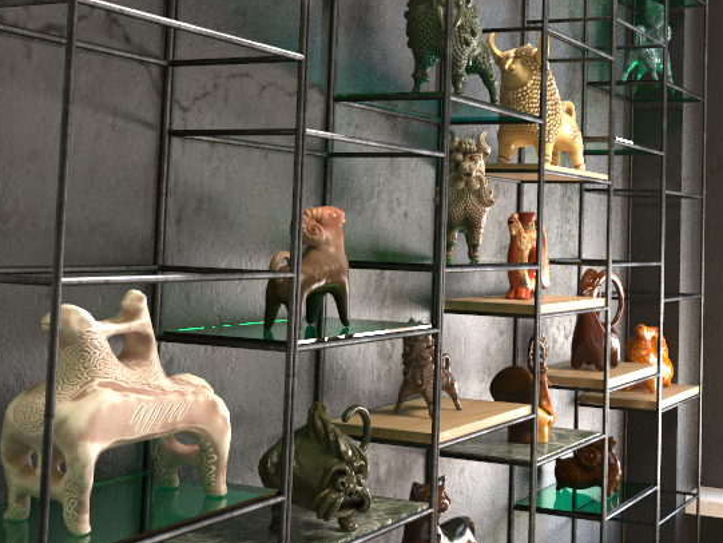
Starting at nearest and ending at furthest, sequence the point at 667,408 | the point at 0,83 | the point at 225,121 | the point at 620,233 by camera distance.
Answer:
the point at 0,83, the point at 225,121, the point at 667,408, the point at 620,233

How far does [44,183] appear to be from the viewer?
177 centimetres

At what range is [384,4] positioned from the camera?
258cm

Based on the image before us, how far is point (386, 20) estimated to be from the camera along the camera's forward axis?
2.59 m

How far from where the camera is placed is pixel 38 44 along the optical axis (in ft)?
5.70

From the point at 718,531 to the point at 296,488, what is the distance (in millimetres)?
2780

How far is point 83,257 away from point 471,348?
1401mm

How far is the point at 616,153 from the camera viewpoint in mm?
3626

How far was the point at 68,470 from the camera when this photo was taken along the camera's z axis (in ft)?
5.16

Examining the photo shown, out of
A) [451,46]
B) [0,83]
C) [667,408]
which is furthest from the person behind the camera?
[667,408]

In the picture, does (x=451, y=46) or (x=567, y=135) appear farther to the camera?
(x=567, y=135)

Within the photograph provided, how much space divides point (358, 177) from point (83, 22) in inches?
33.2

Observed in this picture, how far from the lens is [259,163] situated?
7.27ft

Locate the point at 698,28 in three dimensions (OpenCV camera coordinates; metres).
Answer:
(1.24, -0.89, 4.20)

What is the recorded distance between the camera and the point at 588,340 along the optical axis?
10.9 ft

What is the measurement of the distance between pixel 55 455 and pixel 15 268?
280 millimetres

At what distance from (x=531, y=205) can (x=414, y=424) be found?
1.12m

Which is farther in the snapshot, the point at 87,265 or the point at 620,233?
the point at 620,233

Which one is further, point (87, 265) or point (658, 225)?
point (658, 225)

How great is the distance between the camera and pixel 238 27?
84.1 inches

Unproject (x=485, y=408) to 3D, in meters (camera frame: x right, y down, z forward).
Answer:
(0.28, 0.30, 2.65)

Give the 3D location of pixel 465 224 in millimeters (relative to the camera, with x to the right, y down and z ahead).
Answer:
(221, -100, 2502)

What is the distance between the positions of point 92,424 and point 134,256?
420 millimetres
